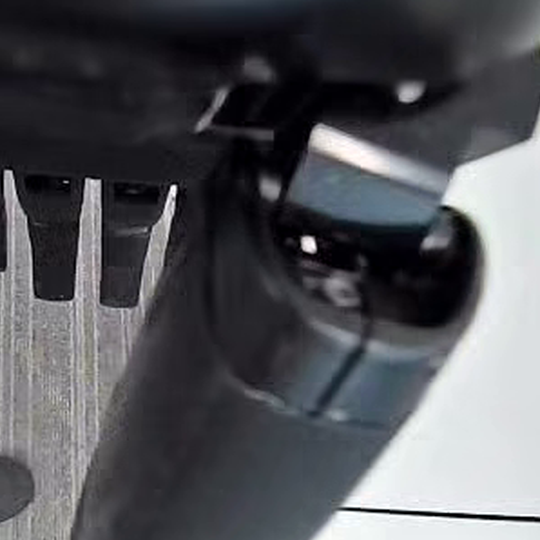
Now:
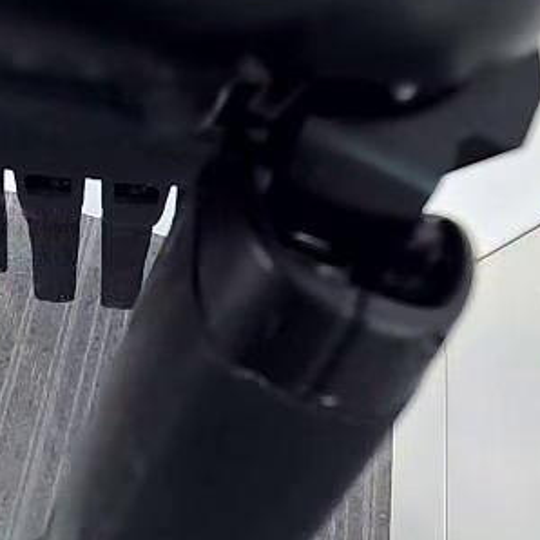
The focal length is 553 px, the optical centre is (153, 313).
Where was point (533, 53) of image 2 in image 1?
on the gripper
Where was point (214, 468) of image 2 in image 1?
on the gripper
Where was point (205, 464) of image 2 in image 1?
on the gripper
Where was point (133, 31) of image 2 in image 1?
on the gripper
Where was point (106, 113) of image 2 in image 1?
on the gripper
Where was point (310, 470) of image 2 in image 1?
on the gripper
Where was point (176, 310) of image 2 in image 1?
on the gripper
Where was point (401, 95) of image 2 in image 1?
on the gripper
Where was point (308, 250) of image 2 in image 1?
on the gripper
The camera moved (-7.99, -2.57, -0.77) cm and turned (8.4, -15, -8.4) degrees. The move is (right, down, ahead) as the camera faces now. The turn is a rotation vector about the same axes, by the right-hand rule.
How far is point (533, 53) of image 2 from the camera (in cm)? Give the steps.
In image 1: it moves with the camera, so can't triangulate
Estimated depth ≈ 5.4 cm
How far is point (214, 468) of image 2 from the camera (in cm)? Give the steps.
In image 1: it moves with the camera, so can't triangulate
Estimated depth ≈ 6.4 cm
